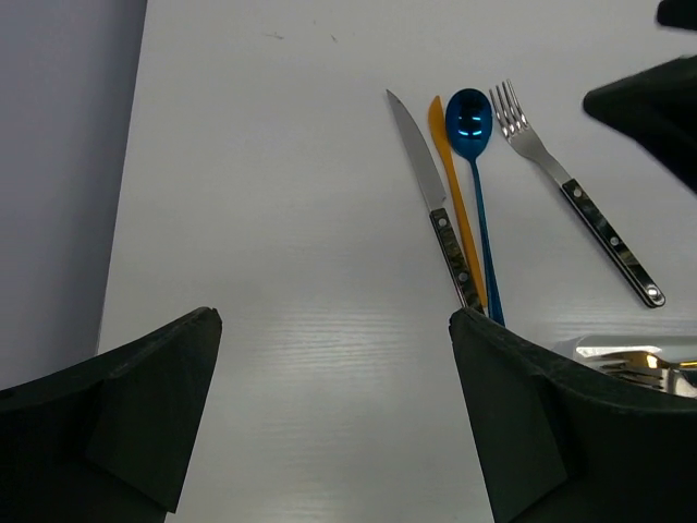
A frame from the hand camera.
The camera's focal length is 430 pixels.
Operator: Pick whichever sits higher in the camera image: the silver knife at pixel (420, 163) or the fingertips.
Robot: The silver knife at pixel (420, 163).
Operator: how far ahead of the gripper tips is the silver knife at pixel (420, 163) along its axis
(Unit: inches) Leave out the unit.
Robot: 8.2
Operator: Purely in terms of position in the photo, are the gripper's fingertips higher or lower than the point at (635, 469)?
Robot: Higher.
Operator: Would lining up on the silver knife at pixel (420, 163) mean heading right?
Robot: Yes.
